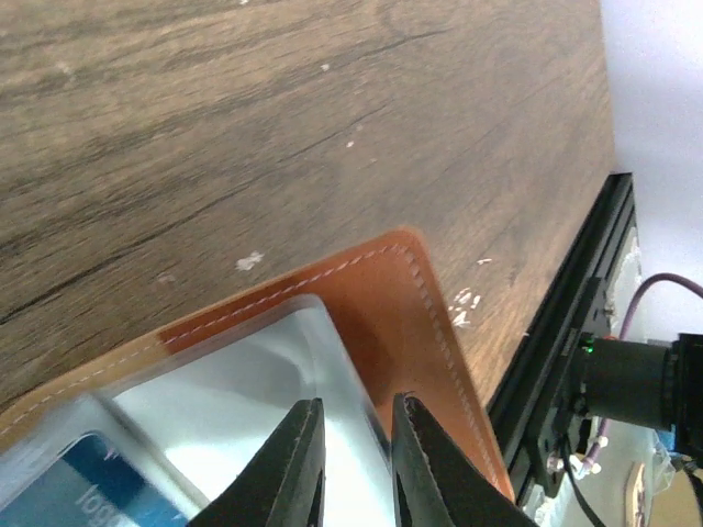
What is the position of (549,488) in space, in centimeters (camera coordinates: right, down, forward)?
(13.8, 15.7, 30.4)

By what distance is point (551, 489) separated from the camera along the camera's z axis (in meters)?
0.31

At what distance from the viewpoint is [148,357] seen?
0.303 feet

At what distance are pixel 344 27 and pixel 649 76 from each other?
0.47m

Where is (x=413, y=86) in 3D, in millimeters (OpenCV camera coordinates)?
(25, -80, 189)

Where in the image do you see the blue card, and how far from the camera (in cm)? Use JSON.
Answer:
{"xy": [66, 483], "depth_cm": 8.0}

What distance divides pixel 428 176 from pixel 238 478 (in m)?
0.17

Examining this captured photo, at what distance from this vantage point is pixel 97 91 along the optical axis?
3.83 inches

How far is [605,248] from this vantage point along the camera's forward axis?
438 mm

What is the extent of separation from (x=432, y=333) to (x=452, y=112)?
14.2 centimetres

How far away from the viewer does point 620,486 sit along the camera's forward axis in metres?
0.52

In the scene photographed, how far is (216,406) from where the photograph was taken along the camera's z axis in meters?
0.10

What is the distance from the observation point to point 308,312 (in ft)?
0.33

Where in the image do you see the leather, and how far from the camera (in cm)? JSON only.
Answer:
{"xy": [423, 296], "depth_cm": 11.2}

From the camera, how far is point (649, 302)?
24.31 inches

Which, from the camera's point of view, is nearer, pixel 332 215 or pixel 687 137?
pixel 332 215

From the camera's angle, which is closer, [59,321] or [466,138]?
[59,321]

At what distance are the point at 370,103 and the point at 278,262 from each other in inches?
3.01

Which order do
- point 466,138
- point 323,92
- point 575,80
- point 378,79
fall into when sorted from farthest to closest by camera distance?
point 575,80 → point 466,138 → point 378,79 → point 323,92
